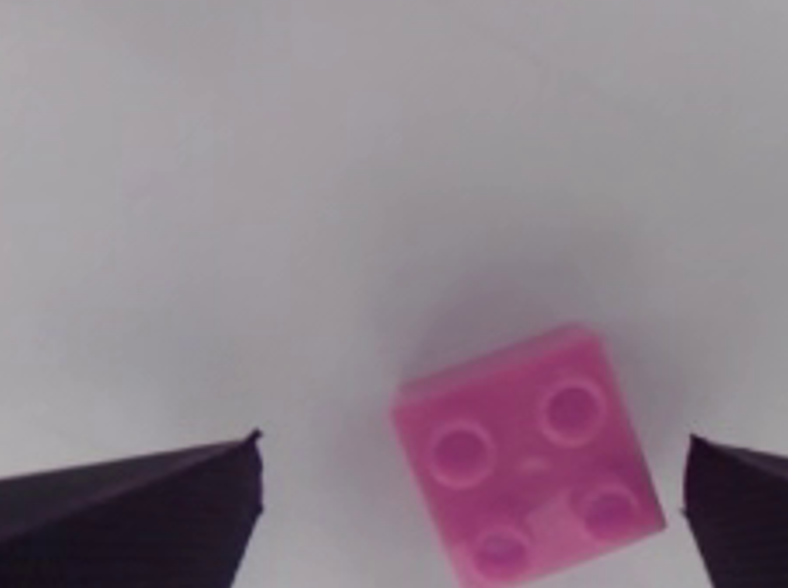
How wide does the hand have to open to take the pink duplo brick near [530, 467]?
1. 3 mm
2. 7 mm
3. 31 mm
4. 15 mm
3
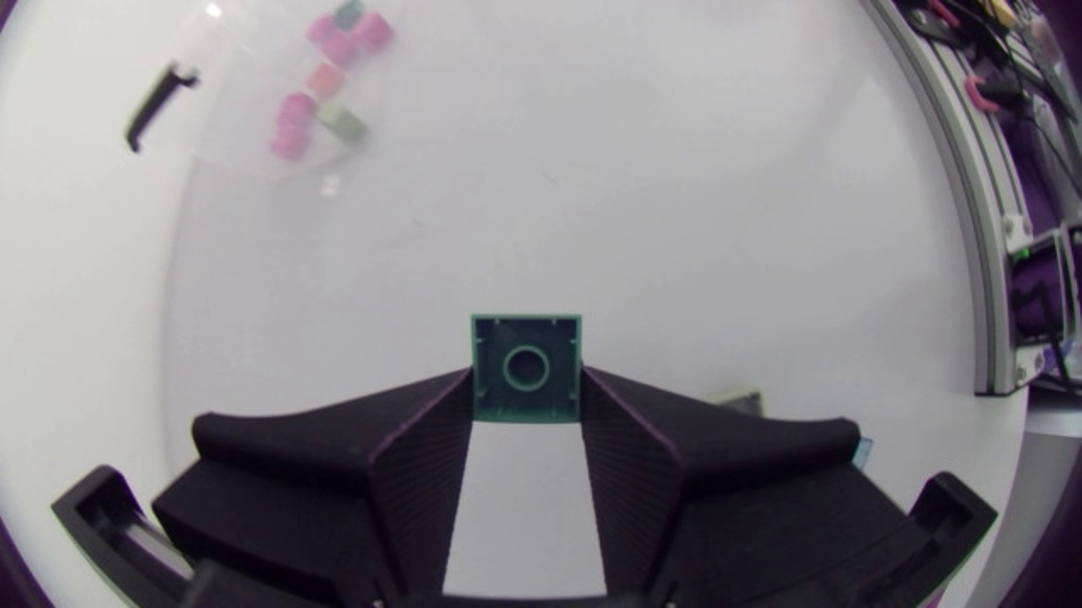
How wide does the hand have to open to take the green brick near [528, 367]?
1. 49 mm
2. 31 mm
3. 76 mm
2
